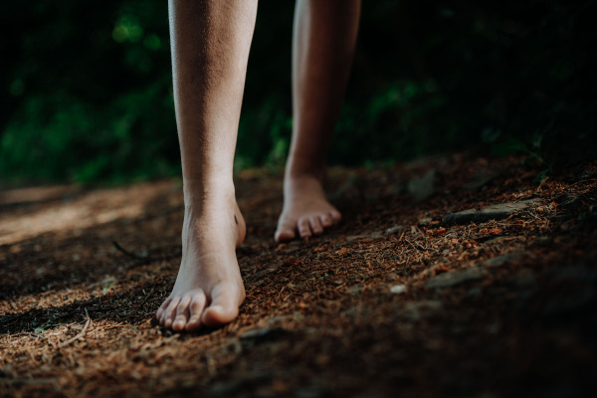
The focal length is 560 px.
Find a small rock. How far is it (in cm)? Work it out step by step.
Position in the image: (489, 212)
Opposite edges: (443, 222), (540, 202)
Size in the image = √((540 − 443)² + (222 − 202)²) = 99 px
True size ≈ 15.0 cm
Depth = focal length × true size ÷ size in the image = 560 × 15.0 ÷ 99 = 84.8 cm
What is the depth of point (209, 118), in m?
0.786
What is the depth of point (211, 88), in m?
0.784
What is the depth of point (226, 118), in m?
0.805
